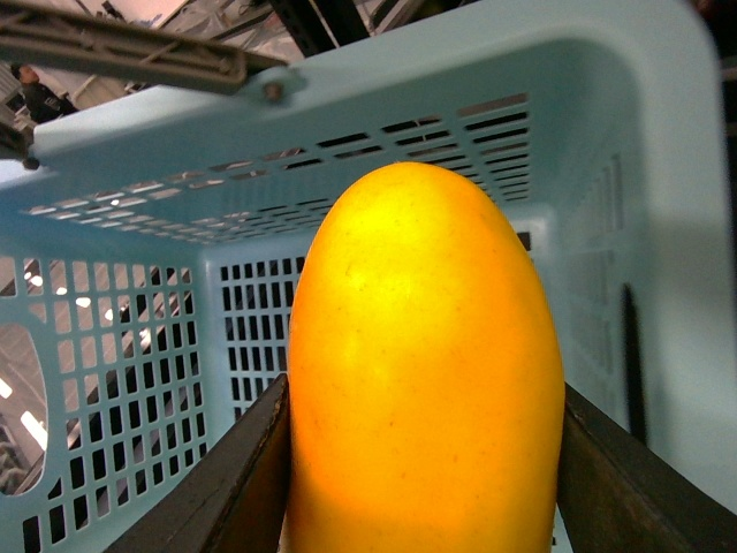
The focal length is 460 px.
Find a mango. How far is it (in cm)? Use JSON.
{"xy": [420, 346], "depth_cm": 7.1}
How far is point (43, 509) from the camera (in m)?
0.282
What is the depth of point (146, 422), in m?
0.353
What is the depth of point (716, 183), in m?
0.109
